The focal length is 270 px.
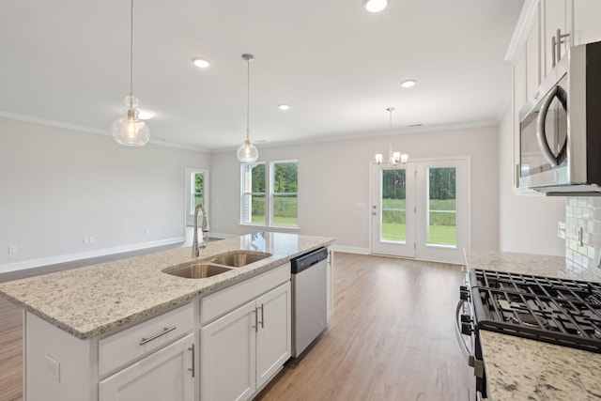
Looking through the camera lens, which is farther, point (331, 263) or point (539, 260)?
point (331, 263)

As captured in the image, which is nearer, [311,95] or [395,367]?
[395,367]

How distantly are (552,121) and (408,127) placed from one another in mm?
4849

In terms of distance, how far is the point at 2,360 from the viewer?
7.16 feet

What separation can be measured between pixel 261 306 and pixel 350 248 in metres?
4.62

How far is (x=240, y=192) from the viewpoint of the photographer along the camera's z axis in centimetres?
779

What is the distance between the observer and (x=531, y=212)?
289 centimetres

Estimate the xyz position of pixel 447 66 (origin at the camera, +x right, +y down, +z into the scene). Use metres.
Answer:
(1.54, -1.40, 2.84)

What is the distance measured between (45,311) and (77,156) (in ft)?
18.4

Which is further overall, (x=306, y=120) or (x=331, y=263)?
(x=306, y=120)

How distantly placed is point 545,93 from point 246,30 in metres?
2.09

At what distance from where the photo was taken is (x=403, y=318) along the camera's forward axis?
293cm

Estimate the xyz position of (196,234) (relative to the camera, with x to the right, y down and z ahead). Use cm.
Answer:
(-75, 24, 196)

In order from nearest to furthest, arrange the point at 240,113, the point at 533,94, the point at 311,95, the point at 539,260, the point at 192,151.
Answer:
the point at 533,94, the point at 539,260, the point at 311,95, the point at 240,113, the point at 192,151

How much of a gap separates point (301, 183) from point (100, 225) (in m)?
4.47

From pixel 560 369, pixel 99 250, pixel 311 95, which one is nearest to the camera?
pixel 560 369

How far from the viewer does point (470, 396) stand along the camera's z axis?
169cm

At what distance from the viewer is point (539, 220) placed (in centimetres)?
266

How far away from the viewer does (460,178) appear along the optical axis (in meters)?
5.11

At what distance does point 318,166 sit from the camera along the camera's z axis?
6531mm

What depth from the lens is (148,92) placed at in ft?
11.7

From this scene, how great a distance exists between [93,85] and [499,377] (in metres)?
4.47

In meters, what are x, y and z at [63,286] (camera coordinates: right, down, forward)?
(-1.15, 0.42, 1.32)
